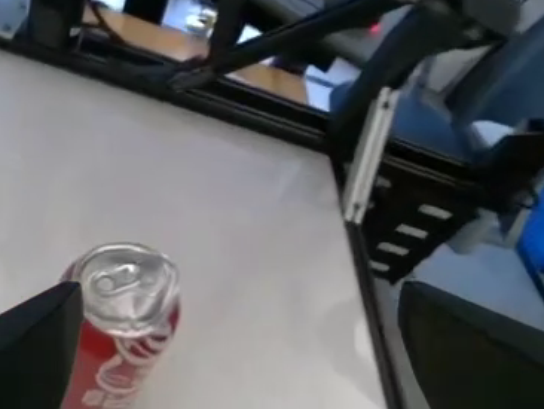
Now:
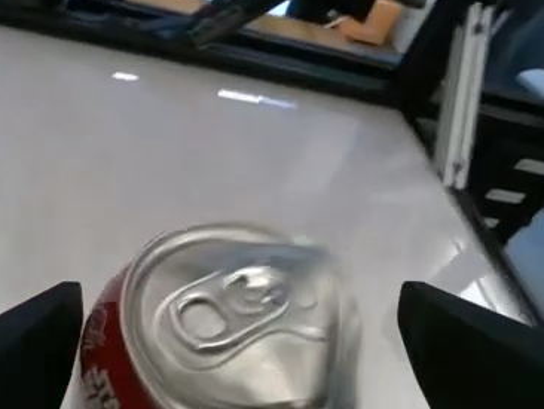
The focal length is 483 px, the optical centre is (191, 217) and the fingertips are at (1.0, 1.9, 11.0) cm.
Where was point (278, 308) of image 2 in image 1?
[136, 282]
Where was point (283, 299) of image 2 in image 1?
[138, 279]
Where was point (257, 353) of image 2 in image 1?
[123, 298]
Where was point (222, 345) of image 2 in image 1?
[110, 294]
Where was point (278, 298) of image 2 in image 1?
[137, 278]
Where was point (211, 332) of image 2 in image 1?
[108, 288]
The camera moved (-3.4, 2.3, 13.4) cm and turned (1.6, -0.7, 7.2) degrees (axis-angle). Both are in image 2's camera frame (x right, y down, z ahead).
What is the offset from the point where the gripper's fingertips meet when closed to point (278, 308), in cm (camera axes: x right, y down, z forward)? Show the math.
Same point in image 1: (136, 282)
Lens distortion: small
With the camera's turn undone = (136, 282) rotated by (-1.6, 0.7, -7.2) degrees = (151, 302)
Disparity in x = 151 - 278 = -127 px
Pixels from centre = 151 - 191 = -40 px
Depth = (focal length · move right - pixels from centre · move ahead) / disparity = (483 · (-3.4) - (-40) · 13.4) / (-127) = (-1642.2 - (-536)) / (-127) = -1106.2 / (-127) = 8.7 cm
Right of the camera = (x - centre x) · depth / focal length = (278 - 191) · 8.7 / 483 = 1.6 cm
Down from the camera = (y - centre y) · depth / focal length = (308 - 217) · 8.7 / 483 = 1.6 cm
From the fingertips = (right, down, depth) - fingertips = (1.6, 1.6, 8.7) - (1.0, 1.9, 11.0) = (0.6, -0.3, -2.3) cm
Is that point where the fingertips would close? maybe
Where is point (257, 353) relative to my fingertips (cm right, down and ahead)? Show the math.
Same point in image 1: (123, 298)
Lens distortion: small
With the camera's turn undone = (123, 298) rotated by (-1.6, 0.7, -7.2) degrees = (140, 319)
Disparity in x = 140 - 257 = -117 px
Pixels from centre = 140 - 191 = -51 px
Depth = (focal length · move right - pixels from centre · move ahead) / disparity = (483 · (-3.4) - (-51) · 13.4) / (-117) = (-1642.2 - (-683.4)) / (-117) = -958.8 / (-117) = 8.2 cm
Right of the camera = (x - centre x) · depth / focal length = (257 - 191) · 8.2 / 483 = 1.1 cm
Down from the camera = (y - centre y) · depth / focal length = (353 - 217) · 8.2 / 483 = 2.3 cm
From the fingertips = (right, down, depth) - fingertips = (1.1, 2.3, 8.2) - (1.0, 1.9, 11.0) = (0.1, 0.4, -2.8) cm
Is that point where the fingertips would close? maybe
